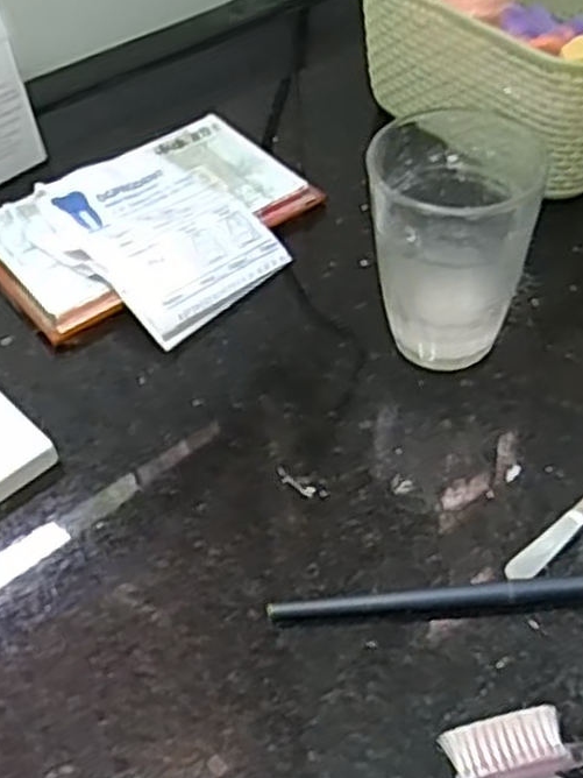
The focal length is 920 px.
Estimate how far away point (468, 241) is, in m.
0.35
